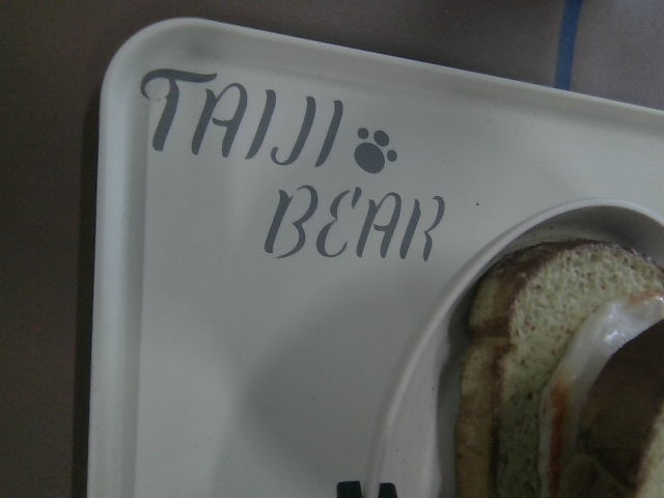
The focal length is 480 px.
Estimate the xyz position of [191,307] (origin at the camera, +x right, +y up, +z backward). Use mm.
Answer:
(-54, -21, -183)

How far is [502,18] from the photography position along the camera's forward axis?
225 mm

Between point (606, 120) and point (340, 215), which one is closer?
point (340, 215)

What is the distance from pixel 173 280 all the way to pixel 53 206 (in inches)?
1.89

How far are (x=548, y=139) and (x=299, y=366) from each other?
16.1 centimetres

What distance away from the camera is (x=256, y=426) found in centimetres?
19.2

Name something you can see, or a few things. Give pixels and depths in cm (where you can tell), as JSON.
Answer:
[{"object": "slices", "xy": [530, 331], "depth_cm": 16.0}, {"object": "white egg", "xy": [597, 338]}, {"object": "tray", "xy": [258, 364], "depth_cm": 19.2}]

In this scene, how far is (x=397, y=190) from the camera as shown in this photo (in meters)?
0.209

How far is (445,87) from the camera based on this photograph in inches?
8.36

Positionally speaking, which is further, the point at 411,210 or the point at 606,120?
the point at 606,120

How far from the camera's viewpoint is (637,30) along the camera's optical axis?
254mm

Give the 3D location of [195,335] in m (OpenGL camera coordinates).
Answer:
(-0.052, -0.032, -0.184)

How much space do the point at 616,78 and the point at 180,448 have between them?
0.890 feet

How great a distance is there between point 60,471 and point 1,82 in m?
0.137

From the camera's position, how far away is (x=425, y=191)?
21.3 centimetres

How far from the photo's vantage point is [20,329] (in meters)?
0.167

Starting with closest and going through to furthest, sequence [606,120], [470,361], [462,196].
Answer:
[470,361]
[462,196]
[606,120]

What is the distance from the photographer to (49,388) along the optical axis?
0.560ft
